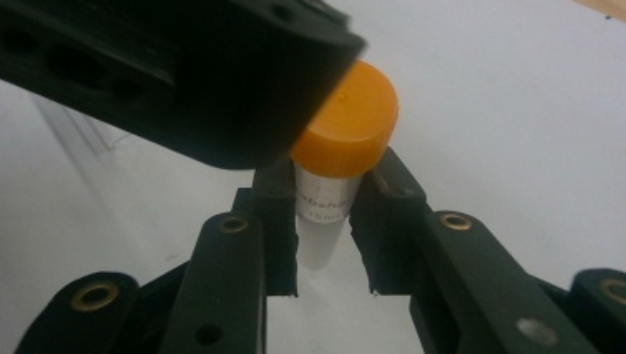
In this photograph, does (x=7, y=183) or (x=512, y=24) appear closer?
(x=7, y=183)

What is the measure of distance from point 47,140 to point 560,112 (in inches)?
13.18

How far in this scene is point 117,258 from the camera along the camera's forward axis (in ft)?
0.580

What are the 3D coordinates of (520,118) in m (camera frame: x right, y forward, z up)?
(0.138, 0.246, 0.039)

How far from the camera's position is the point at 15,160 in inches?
8.03

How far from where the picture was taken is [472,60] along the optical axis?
276mm

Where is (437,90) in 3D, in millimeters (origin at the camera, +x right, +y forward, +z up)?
(87, 256, 61)

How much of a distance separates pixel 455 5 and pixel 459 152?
6.38 inches

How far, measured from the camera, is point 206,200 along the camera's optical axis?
0.198 meters

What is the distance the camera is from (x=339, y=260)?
0.605 ft

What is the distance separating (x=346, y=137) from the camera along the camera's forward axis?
72 mm

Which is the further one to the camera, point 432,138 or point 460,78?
point 460,78

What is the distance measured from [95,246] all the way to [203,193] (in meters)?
0.060

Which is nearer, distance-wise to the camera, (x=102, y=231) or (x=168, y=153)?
(x=102, y=231)

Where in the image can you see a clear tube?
(326,218)

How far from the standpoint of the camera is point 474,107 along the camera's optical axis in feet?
0.817

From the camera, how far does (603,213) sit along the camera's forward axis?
20.9cm
